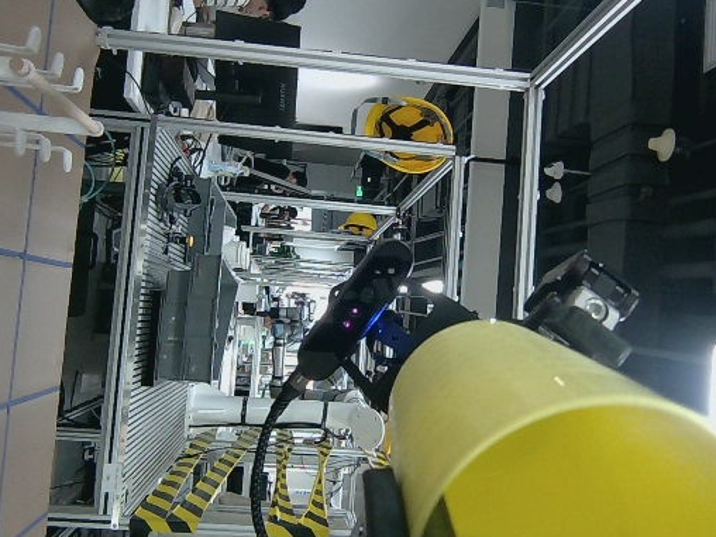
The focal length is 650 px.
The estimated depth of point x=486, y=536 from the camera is 7.8 in.
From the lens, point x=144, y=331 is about 77.0 in away.
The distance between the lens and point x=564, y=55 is 46.2 in.
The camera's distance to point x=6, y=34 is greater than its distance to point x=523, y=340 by 29.3 in.
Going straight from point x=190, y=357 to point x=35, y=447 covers 32.8 in.
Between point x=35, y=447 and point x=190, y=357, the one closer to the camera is point x=35, y=447.
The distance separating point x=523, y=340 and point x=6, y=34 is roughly 38.8 in.
